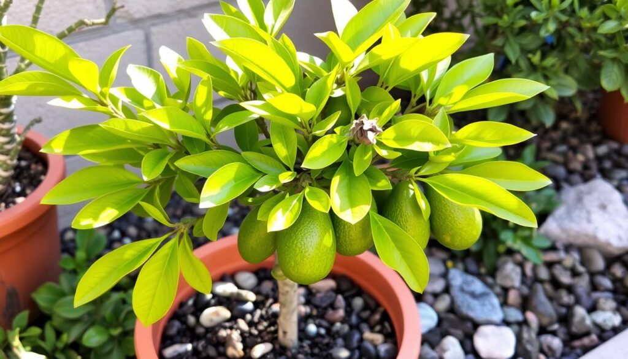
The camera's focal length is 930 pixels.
width of the tree trunk at [287, 310] in scene ... 1.0 inches
distance from camera to the glossy green leaf at [482, 196] ... 41.9 inches
farther from camera (the tree trunk at [287, 310] vs the green avocado fruit at [307, 247]) ... the tree trunk
the green avocado fruit at [307, 247] - width ... 2.7 inches
the glossy green leaf at [482, 196] end-to-end length ... 5.4 inches
